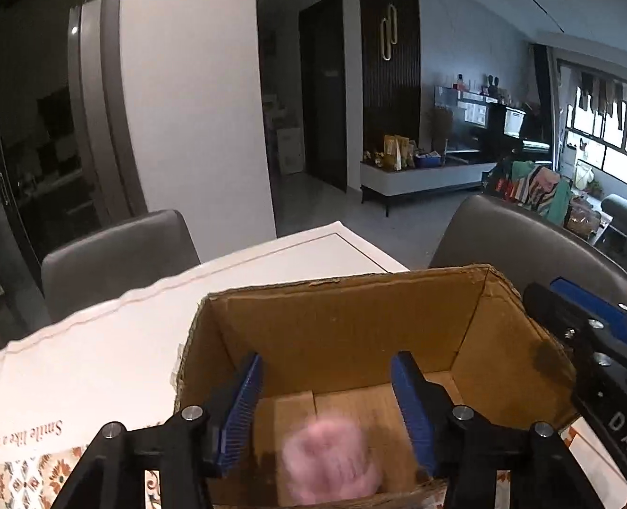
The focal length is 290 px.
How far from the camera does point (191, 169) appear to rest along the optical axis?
115.6cm

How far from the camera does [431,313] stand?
0.224m

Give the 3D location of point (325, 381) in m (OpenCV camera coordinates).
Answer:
(0.011, 0.121, 0.260)

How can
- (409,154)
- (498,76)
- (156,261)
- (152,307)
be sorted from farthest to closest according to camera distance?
(498,76)
(409,154)
(156,261)
(152,307)

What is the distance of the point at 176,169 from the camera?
44.11 inches

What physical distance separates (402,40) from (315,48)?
987 millimetres

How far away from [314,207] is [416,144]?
1179mm

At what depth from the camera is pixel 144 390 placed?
0.939ft

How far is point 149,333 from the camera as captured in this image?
0.371 metres

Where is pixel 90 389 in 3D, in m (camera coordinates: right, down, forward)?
(-0.312, 0.174, 0.278)

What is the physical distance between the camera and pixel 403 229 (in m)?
2.154

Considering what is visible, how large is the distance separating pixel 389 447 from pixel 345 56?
2.762 meters

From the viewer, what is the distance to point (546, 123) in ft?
9.599

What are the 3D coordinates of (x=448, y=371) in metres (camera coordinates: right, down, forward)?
(0.148, 0.126, 0.276)

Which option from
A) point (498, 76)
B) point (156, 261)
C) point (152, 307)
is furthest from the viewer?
point (498, 76)

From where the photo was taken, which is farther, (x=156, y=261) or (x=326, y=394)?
(x=156, y=261)

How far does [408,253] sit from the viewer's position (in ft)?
6.154

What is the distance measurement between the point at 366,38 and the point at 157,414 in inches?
102.22

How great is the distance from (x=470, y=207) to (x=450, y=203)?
2.420m

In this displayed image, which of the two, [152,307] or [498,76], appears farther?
[498,76]

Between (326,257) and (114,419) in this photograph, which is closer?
(114,419)

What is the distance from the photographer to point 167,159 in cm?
108.3

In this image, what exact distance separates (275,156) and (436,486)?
3524mm
